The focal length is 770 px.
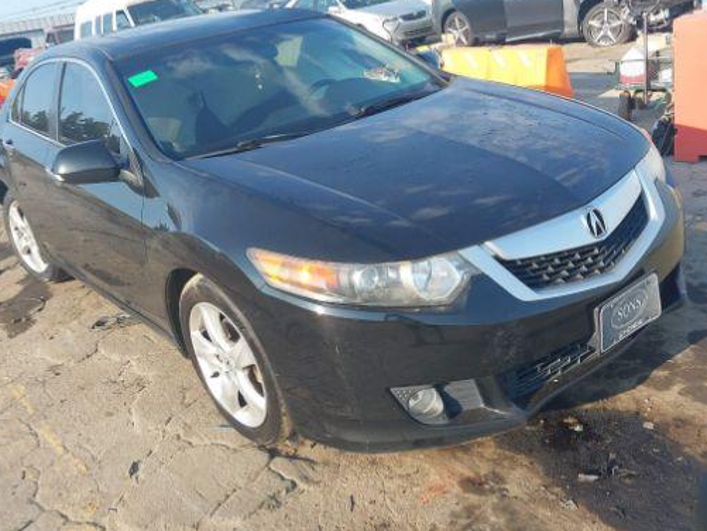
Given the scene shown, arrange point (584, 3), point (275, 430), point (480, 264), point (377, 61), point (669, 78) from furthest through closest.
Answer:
point (584, 3), point (669, 78), point (377, 61), point (275, 430), point (480, 264)

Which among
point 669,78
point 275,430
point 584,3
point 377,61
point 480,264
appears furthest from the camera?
point 584,3

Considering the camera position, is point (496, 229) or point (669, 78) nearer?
point (496, 229)

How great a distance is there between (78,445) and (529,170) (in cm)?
234

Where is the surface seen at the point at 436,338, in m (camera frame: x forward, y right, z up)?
(2.45, 0.27, -0.23)

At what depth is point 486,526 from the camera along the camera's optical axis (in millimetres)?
2603

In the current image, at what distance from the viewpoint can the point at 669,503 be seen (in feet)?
8.28

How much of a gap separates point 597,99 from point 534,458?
6.01 m

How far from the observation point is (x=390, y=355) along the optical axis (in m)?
2.49

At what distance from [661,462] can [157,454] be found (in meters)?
2.04

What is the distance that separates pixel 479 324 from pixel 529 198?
0.52 metres

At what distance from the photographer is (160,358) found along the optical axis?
4.15 m

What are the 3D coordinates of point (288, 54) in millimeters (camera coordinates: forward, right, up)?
(3906, -333, 1084)

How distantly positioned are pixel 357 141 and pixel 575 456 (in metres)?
1.51

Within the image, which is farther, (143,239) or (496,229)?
(143,239)

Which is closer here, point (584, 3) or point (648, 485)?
point (648, 485)

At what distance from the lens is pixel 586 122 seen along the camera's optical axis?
11.0ft

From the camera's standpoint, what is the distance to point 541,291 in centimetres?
250

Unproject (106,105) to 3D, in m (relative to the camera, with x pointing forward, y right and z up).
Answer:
(3.67, -1.18, 0.77)

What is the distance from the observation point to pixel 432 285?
8.08ft

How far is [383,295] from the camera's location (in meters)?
2.48

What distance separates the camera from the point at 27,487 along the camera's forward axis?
3.30 meters

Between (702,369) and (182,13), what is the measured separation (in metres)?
14.4
